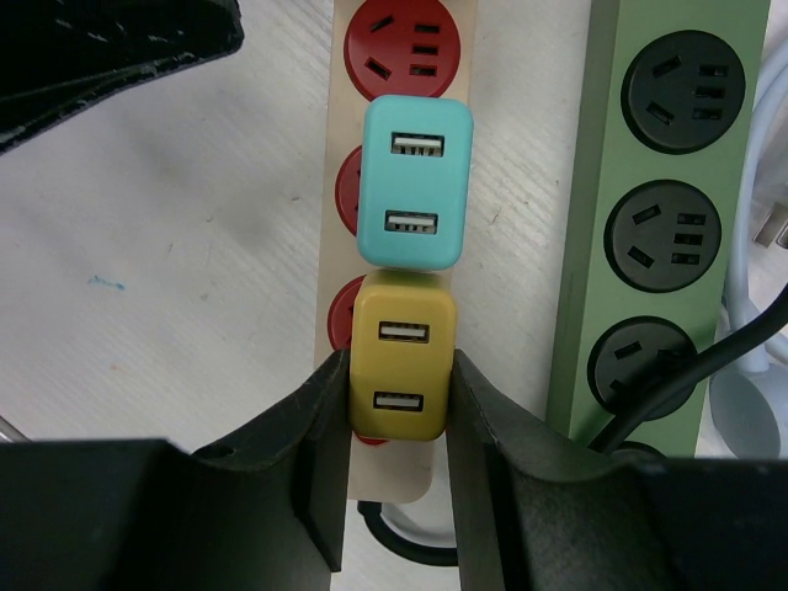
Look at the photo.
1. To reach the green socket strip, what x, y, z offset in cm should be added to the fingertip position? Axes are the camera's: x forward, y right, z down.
(0.1, 8.5, -9.3)
